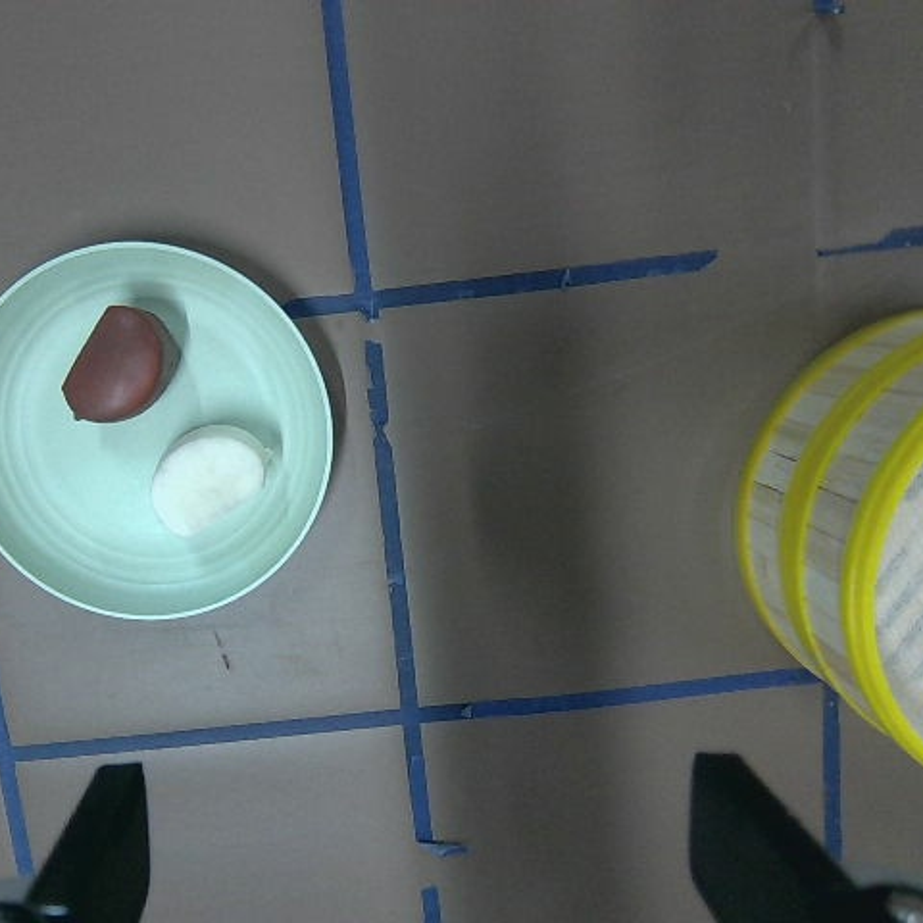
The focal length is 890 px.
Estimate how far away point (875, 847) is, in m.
0.529
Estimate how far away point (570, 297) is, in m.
0.475
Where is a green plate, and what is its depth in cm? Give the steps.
Pixel: (54, 481)
Edges: (142, 243), (142, 618)
Size in pixels = 618 - 243 = 375 px
Physical size ≈ 20.0 cm
Depth = focal length × physical size / size in pixels = 890 × 20.0 / 375 = 47.5 cm
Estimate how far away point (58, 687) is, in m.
0.522
